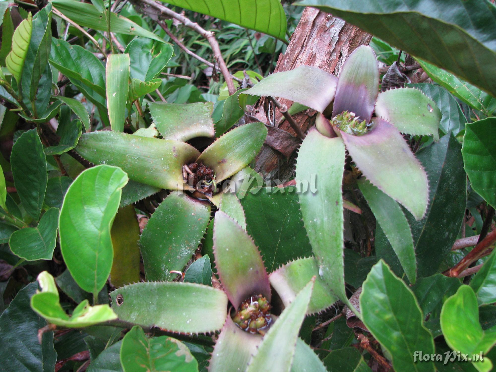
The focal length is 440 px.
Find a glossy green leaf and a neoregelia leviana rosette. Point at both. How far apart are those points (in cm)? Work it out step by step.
Glossy green leaf: at (324, 205), depth ≈ 60.0 cm
Neoregelia leviana rosette: at (362, 143), depth ≈ 64.4 cm
Offset across the image ≈ 10.9 cm
Depth offset = 64.4 - 60.0 = 4.4 cm
Straight-line distance = sqrt(offset across the image^2 + depth offset^2) = sqrt(10.9^2 + 4.4^2) = 11.8 cm
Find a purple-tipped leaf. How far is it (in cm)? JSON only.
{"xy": [390, 165], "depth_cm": 61.5}
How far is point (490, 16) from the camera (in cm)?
57.2
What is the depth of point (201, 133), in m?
0.78
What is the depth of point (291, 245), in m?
0.74
